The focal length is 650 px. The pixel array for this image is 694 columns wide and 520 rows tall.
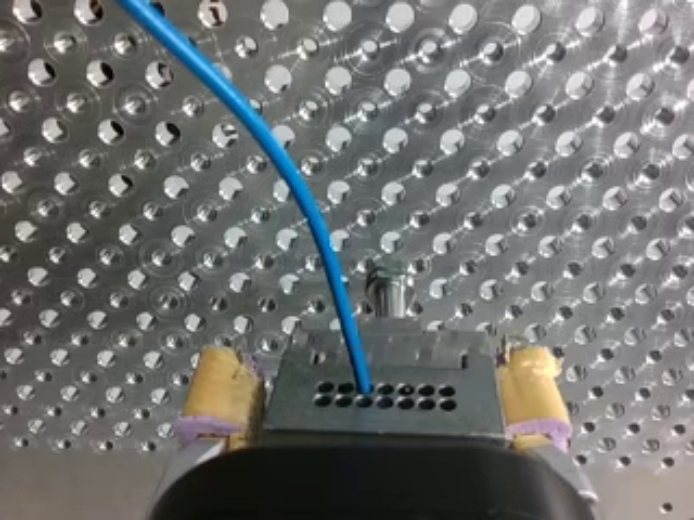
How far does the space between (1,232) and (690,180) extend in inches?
10.09

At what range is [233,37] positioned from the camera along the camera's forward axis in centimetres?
21.6

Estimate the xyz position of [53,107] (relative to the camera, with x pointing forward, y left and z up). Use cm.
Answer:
(23.1, 10.1, 5.3)

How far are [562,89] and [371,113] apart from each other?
6.4 cm

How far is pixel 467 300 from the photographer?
0.258 meters

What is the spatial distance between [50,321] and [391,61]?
175 mm

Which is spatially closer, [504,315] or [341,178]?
[341,178]

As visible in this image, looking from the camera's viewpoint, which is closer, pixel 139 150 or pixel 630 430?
pixel 139 150

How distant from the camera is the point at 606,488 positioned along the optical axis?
0.996ft

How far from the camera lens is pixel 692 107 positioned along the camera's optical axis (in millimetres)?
218

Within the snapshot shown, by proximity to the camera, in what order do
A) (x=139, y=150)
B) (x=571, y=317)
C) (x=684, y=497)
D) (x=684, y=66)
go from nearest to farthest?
(x=684, y=66) < (x=139, y=150) < (x=571, y=317) < (x=684, y=497)

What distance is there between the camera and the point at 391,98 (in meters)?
0.222

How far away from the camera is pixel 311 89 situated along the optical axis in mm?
222

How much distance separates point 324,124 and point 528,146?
7.1 cm

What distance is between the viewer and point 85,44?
22.0cm

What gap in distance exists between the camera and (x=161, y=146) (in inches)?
9.24

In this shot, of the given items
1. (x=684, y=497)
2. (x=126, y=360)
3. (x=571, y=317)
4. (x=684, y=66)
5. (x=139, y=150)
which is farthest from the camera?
(x=684, y=497)

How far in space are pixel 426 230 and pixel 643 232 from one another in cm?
8.0

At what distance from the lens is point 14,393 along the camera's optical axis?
29.4cm

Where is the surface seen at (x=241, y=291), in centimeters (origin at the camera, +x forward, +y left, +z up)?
(26.2, 4.2, -1.3)

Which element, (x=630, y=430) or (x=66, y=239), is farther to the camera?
(x=630, y=430)

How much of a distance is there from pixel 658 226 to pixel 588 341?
0.055 meters

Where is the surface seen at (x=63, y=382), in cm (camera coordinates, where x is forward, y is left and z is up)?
(29.0, 12.4, -5.4)
